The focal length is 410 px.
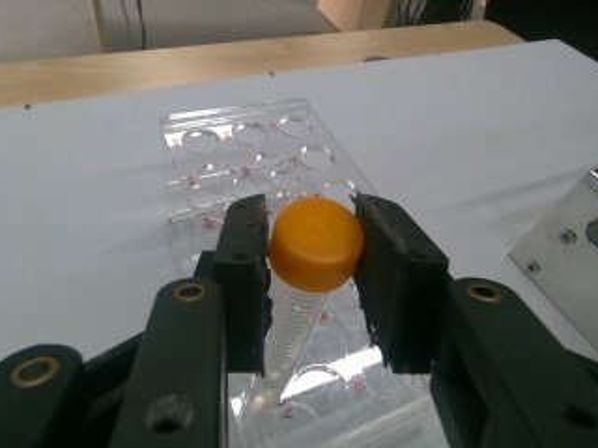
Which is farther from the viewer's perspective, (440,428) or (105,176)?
(105,176)

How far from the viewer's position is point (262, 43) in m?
0.438

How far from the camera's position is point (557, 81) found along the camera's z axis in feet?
1.478

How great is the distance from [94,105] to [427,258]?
0.988ft

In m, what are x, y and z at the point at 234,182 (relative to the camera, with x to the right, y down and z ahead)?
(-0.027, -0.018, 0.170)

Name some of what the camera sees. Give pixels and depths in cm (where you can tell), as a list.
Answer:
- orange-capped tube (316, 243): 8.0 cm
- clear plastic rack (247, 155)

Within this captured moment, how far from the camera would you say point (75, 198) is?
0.235 metres

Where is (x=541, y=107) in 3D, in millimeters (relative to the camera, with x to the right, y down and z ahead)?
(231, -112, 405)

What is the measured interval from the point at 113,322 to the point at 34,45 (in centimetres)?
187.2

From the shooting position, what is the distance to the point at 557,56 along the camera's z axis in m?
0.494

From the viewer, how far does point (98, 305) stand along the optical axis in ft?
0.639

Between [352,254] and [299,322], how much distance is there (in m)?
0.026

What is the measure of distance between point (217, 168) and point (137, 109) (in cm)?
16.8

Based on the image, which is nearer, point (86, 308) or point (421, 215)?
point (86, 308)

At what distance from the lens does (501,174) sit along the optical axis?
1.063 feet

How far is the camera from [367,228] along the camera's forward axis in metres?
0.088

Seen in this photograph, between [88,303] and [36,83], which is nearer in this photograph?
[88,303]

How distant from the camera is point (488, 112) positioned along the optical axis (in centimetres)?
38.2
